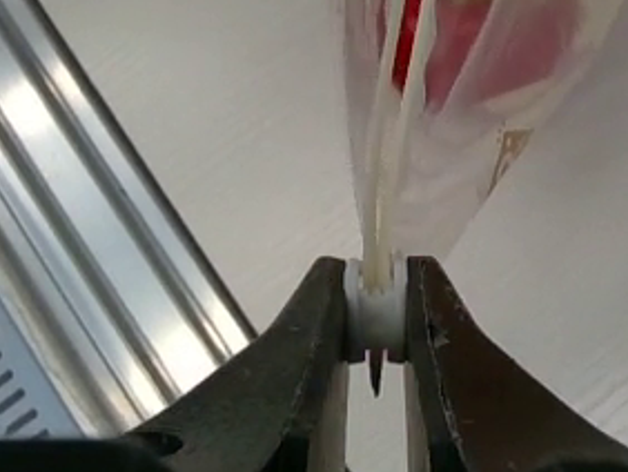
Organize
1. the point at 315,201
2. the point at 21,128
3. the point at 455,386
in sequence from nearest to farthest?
the point at 455,386 → the point at 315,201 → the point at 21,128

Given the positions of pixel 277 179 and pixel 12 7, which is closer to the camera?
pixel 277 179

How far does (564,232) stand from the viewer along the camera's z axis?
36.6 cm

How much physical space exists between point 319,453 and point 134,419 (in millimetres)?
341

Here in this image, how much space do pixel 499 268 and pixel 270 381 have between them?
11.53 inches

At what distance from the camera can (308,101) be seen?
0.40 meters

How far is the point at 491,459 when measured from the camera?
2.76 inches

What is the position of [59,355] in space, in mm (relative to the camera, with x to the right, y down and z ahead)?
(-117, 54, 423)

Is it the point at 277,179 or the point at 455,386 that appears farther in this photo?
the point at 277,179

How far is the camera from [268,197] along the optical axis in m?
0.40

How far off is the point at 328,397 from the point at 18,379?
360 millimetres

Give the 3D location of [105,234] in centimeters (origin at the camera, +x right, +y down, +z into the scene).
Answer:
(-9.5, -0.1, 41.7)

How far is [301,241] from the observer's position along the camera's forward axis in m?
0.40

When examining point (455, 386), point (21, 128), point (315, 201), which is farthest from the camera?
point (21, 128)

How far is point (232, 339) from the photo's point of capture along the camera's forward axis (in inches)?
15.84

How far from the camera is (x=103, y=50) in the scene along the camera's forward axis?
16.49 inches

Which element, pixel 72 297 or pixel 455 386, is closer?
pixel 455 386

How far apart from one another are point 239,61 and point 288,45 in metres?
0.02

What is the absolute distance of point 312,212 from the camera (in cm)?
39.4

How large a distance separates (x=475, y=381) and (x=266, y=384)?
0.02m

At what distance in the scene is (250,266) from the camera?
0.40m

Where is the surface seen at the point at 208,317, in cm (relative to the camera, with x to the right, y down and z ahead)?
(-4.7, 3.6, 40.5)

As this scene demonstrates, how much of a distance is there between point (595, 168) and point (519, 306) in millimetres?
67
